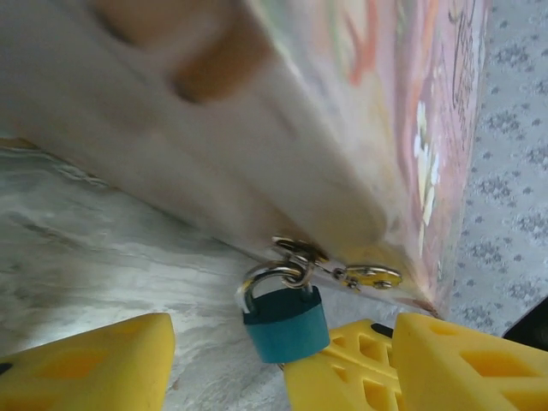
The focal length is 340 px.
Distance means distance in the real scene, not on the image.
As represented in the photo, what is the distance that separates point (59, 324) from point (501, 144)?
670mm

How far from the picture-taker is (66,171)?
0.092 m

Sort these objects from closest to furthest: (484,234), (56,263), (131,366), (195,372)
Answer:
(131,366) → (56,263) → (195,372) → (484,234)

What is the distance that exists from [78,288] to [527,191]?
65.3 centimetres

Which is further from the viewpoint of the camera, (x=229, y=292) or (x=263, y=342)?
(x=229, y=292)

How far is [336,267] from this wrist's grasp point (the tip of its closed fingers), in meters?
0.034

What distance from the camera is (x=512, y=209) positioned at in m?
0.554

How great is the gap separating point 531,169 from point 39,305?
671 mm

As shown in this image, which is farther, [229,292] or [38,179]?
[229,292]

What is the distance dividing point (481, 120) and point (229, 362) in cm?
61.6

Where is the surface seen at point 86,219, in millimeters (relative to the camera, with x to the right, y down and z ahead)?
(-55, 4, 99)

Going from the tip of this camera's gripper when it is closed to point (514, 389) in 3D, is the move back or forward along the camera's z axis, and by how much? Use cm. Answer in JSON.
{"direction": "back", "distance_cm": 3.6}

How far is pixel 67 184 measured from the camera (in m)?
0.093

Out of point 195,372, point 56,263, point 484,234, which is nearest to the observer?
point 56,263

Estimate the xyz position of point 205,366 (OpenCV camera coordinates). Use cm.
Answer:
(-3.0, 7.4, 15.3)

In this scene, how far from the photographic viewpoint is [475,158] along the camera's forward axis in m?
0.588

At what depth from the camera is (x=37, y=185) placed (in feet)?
0.285

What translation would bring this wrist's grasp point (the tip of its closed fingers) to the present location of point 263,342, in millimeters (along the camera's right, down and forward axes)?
(-5, 6, 6)

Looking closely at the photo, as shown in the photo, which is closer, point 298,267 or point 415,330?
point 415,330

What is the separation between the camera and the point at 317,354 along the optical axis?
0.108 m

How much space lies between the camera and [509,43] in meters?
0.571

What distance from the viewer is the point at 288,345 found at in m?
0.096

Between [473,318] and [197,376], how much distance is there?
0.584 m

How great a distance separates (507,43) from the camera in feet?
1.882

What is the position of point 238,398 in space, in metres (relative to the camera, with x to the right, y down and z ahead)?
(-0.018, 0.103, 0.178)

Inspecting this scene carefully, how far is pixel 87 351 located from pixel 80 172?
0.164 feet

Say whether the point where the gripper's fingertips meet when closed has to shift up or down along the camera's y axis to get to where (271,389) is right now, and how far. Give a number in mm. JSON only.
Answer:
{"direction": "down", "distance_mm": 79}
